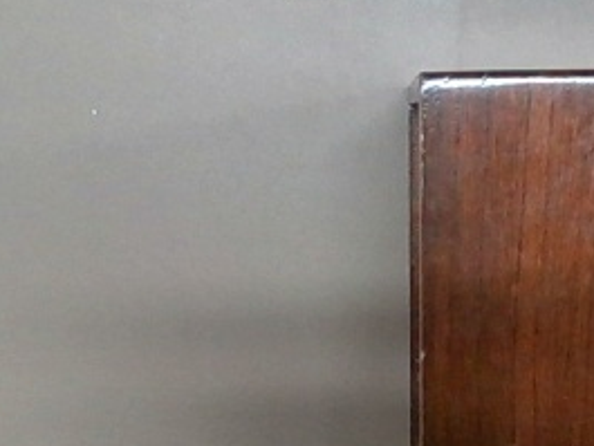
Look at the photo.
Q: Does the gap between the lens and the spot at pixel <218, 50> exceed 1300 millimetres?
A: No.
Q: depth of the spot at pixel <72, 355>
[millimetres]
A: 587
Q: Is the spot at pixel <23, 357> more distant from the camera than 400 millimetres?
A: Yes.
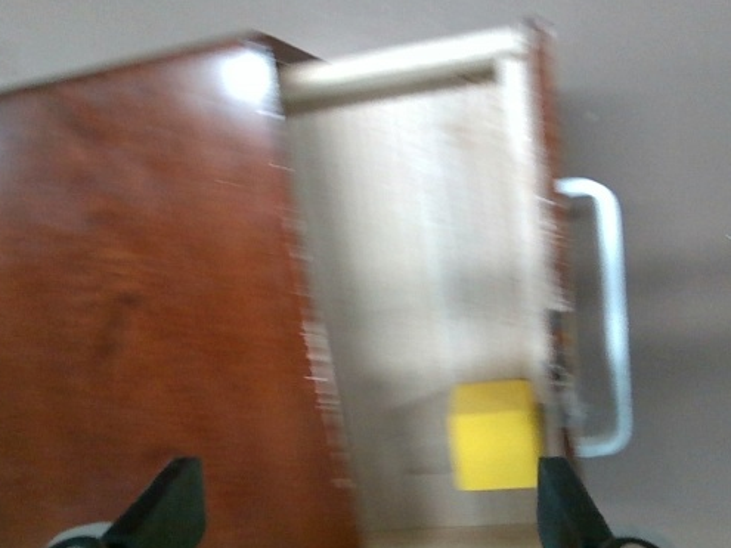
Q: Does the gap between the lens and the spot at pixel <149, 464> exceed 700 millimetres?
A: No.
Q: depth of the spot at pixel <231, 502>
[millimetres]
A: 326
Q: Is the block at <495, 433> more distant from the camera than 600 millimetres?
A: No.
